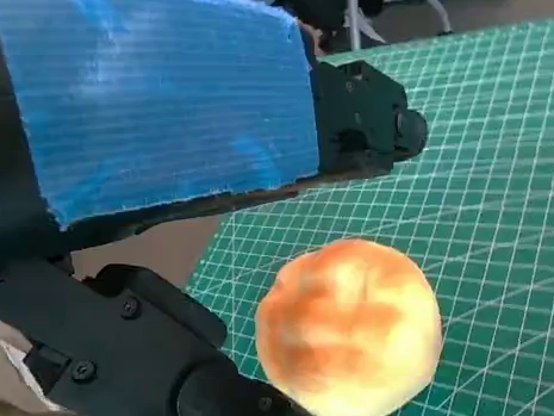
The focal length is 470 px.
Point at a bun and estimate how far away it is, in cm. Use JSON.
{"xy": [347, 330], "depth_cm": 16.6}
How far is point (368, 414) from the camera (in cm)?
17.3
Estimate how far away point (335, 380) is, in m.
0.17
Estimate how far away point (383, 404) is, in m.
0.17
